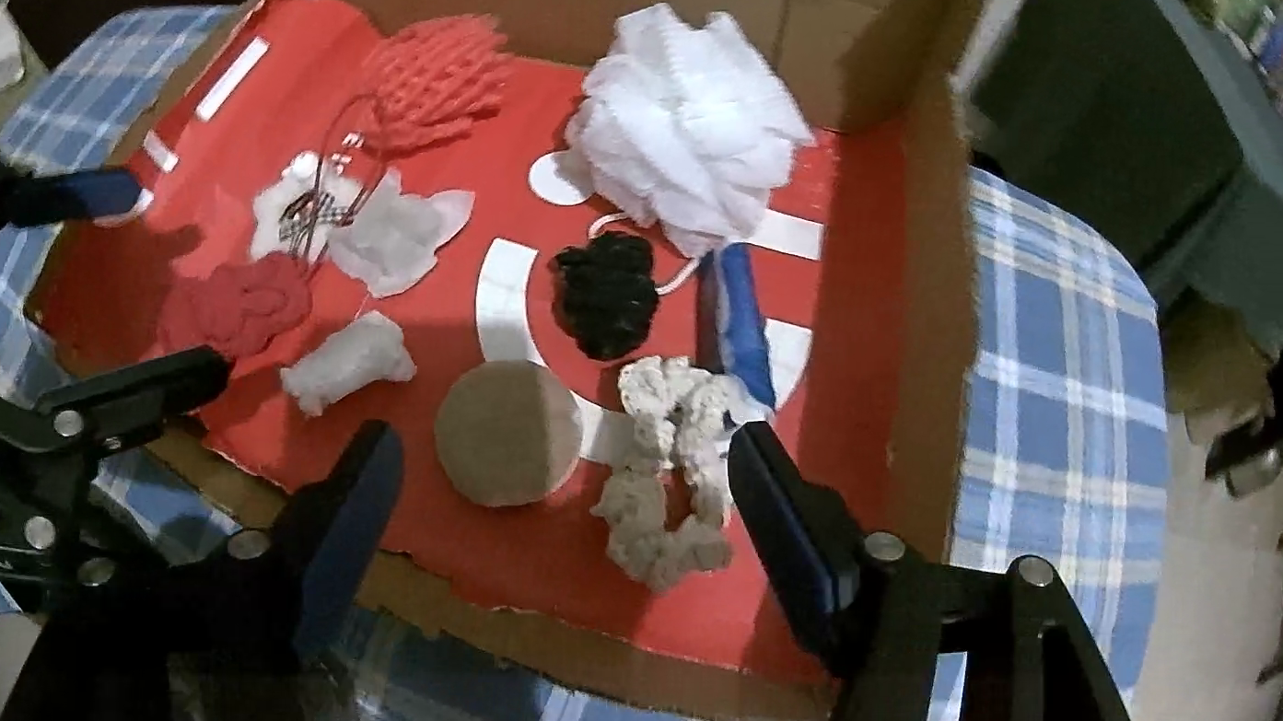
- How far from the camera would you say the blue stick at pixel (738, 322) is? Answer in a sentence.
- The depth of the blue stick at pixel (738, 322) is 20 centimeters.
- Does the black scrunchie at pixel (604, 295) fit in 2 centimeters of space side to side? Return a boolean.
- False
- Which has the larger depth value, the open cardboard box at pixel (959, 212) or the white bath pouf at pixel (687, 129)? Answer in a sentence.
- Between the open cardboard box at pixel (959, 212) and the white bath pouf at pixel (687, 129), the object deeper in the scene is the white bath pouf.
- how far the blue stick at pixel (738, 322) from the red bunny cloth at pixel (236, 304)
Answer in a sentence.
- The 3D distance between the blue stick at pixel (738, 322) and the red bunny cloth at pixel (236, 304) comes to 20 centimeters.
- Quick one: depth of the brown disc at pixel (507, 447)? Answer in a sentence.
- Seen from the camera, the brown disc at pixel (507, 447) lies at a depth of 19 centimeters.
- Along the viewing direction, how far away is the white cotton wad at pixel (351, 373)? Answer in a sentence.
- The range from the camera to the white cotton wad at pixel (351, 373) is 19 centimeters.
